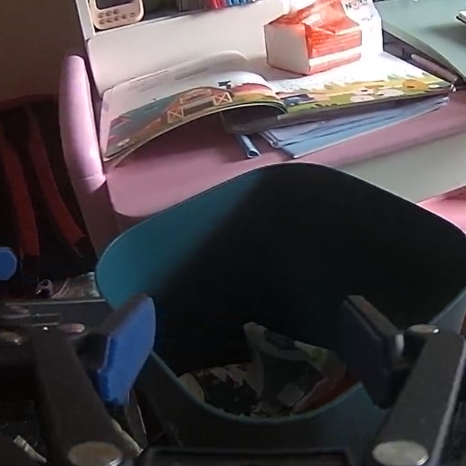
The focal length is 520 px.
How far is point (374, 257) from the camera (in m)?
0.429
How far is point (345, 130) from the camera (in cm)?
51.4
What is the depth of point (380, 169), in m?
0.519
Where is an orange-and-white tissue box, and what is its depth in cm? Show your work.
Position in the image: (316, 37)
Edges: (309, 5), (334, 66)
Apparent size = sqrt((334 - 309)^2 + (66 - 5)^2) = 66 px
Physical size ≈ 8.4 cm
Depth = focal length * physical size / apparent size = 520 * 8.4 / 66 = 66.2 cm
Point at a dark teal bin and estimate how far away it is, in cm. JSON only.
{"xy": [278, 244], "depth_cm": 48.2}
